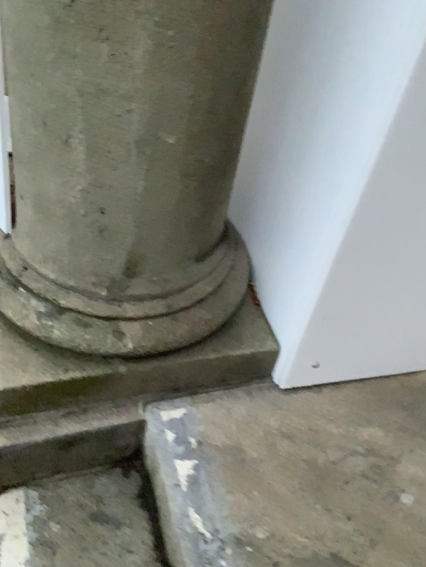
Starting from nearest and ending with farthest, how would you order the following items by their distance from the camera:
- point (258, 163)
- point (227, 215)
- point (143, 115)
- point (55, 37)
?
point (55, 37) < point (143, 115) < point (258, 163) < point (227, 215)

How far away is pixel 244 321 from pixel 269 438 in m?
0.24

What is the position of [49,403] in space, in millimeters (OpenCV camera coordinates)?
(-317, 234, 1170)

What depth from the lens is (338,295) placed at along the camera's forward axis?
43.3 inches

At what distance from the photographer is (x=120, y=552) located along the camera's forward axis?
3.77 ft

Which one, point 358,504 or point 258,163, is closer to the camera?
point 358,504

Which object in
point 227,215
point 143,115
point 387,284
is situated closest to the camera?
point 143,115

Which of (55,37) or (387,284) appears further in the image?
(387,284)

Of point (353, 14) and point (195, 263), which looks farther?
point (195, 263)

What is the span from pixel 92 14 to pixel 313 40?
416 mm

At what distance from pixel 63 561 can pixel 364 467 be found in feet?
1.97

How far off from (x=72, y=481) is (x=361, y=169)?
836 mm

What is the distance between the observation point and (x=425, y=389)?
1.35 meters

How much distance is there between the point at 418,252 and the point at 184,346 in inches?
18.7

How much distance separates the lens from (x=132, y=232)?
1012mm

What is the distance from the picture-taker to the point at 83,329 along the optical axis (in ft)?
3.61

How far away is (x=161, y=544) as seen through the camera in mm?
1163

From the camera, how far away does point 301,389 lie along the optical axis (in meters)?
1.29

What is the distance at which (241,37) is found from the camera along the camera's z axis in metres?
0.87

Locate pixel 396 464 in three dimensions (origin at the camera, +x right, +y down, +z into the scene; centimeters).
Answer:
(36, 36, 120)

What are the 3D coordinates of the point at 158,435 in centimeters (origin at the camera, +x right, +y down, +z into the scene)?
(-11, 29, 117)

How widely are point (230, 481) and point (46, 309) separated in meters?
0.47

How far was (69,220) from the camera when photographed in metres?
1.02
